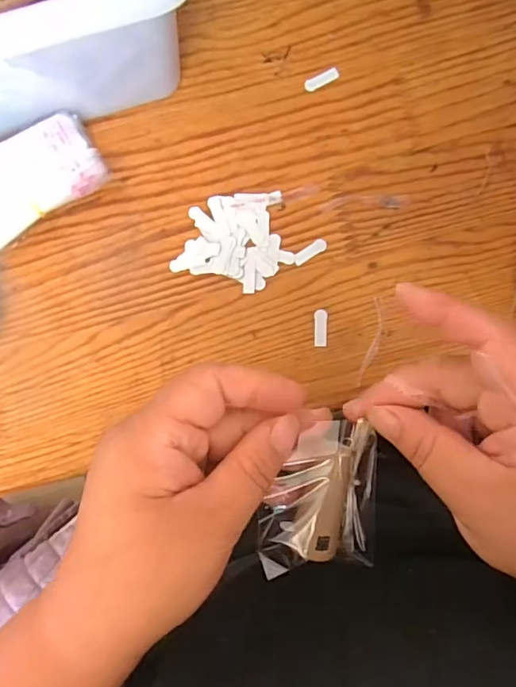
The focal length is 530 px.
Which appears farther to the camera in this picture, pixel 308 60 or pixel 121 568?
pixel 308 60

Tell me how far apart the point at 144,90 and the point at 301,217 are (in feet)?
0.41

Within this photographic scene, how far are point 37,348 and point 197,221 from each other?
0.13m

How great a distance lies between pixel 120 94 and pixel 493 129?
0.759ft

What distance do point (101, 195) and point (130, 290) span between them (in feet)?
0.21

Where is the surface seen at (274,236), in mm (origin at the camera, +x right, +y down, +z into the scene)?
(10, -66, 327)

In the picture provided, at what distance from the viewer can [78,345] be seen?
0.33 metres

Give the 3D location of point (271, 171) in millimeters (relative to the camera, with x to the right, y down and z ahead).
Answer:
(8, -107, 328)

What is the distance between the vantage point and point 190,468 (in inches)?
7.98

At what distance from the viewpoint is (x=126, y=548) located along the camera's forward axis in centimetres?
18.4

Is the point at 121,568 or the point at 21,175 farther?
the point at 21,175

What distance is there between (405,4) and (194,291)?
22.6cm

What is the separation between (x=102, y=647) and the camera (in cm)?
18.7

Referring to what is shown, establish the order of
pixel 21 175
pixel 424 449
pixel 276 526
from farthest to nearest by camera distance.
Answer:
1. pixel 21 175
2. pixel 276 526
3. pixel 424 449

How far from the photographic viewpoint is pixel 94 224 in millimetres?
332

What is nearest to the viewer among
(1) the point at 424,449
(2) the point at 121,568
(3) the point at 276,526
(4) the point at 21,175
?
(2) the point at 121,568

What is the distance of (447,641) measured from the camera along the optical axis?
26.1 centimetres

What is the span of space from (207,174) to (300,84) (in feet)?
0.27

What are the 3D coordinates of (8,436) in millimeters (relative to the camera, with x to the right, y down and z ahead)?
(-154, 57, 323)

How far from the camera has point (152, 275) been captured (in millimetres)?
329

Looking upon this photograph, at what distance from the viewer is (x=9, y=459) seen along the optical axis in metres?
0.32

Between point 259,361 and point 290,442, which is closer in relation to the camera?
point 290,442

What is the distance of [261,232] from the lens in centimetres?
32.7
